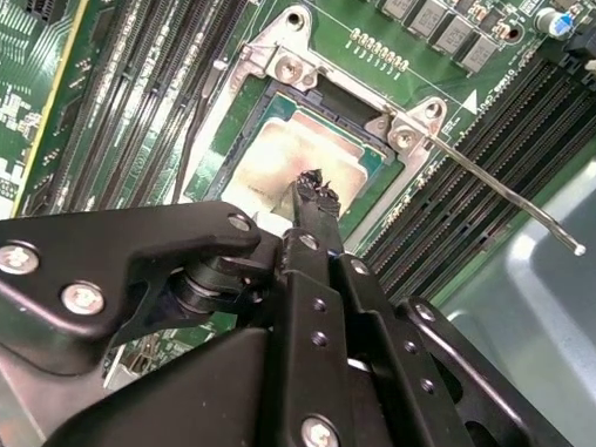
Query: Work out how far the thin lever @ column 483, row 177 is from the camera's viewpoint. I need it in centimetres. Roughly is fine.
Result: Around 13 centimetres
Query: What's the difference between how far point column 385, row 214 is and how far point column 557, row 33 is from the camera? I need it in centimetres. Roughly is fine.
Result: Around 4 centimetres
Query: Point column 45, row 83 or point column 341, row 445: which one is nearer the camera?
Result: Point column 341, row 445
